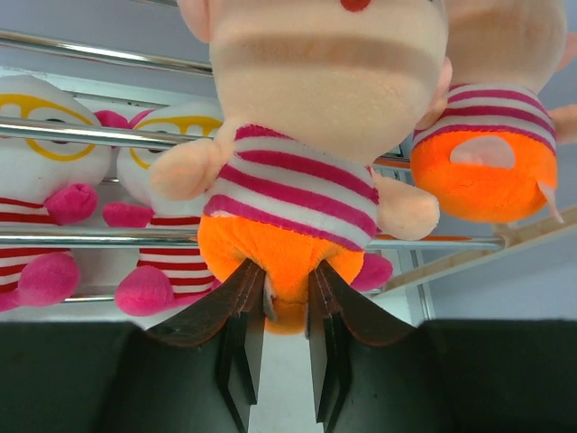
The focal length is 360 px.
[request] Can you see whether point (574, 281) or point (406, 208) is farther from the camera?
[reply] Point (574, 281)
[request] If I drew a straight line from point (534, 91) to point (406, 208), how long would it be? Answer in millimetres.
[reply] 144 mm
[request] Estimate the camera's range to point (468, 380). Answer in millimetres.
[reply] 29 mm
